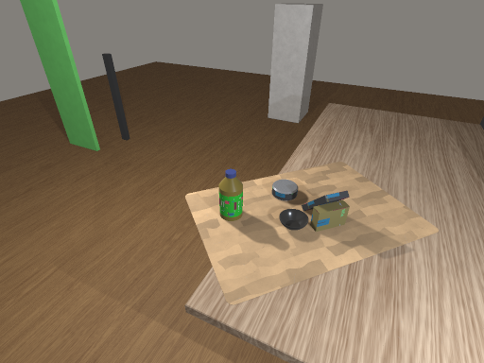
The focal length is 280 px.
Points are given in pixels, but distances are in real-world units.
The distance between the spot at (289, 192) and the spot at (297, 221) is 11.0 cm.
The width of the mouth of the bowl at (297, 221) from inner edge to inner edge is 8.0 cm.
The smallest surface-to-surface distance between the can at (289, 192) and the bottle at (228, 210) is 12.9 cm.
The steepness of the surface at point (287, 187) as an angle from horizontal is 2°.
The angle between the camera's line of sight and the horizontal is 33°.
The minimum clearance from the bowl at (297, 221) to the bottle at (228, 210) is 11.1 cm.
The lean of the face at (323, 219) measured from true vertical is 0°.
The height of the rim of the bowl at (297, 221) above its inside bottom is 2.7 cm.
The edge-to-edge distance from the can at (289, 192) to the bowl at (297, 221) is 7.3 cm.
